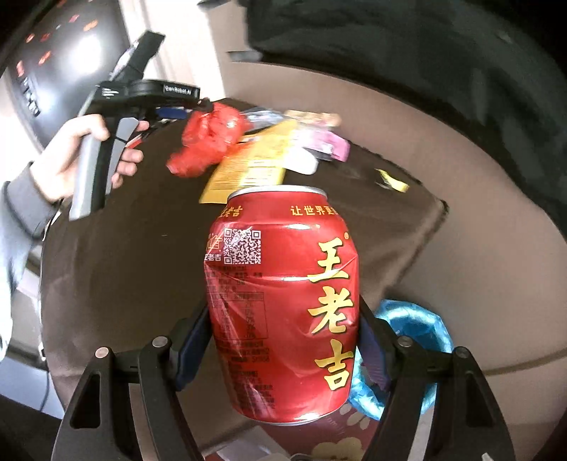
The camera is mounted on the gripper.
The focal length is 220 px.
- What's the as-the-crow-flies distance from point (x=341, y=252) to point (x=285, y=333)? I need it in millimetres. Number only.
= 39
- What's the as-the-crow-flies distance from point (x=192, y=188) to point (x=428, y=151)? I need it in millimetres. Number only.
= 302
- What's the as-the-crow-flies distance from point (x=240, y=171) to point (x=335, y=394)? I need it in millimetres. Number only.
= 248
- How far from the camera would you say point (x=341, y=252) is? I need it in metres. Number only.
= 0.09
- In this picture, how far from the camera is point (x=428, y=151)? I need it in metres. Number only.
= 0.21
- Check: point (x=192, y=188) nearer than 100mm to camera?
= No
